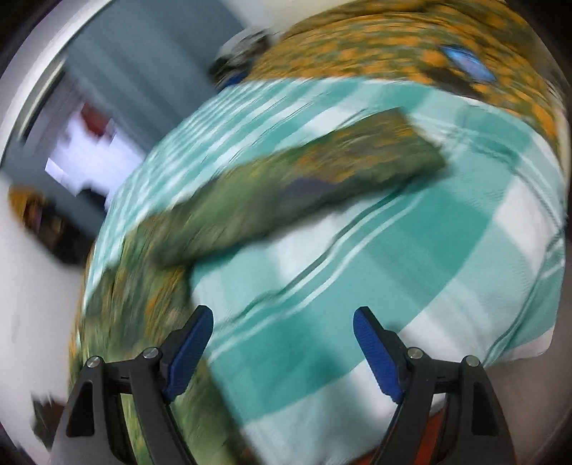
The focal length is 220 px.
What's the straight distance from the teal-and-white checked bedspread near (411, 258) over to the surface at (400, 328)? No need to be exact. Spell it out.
five centimetres
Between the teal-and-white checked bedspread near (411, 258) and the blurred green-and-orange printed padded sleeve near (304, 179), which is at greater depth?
the blurred green-and-orange printed padded sleeve
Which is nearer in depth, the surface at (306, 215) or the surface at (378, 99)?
the surface at (306, 215)
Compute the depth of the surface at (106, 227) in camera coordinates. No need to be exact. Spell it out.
ninety-one centimetres
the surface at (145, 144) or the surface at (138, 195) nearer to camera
the surface at (138, 195)
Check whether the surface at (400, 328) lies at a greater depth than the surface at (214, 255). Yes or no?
no
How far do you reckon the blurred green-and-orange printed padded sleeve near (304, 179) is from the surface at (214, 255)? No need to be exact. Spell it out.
fourteen centimetres
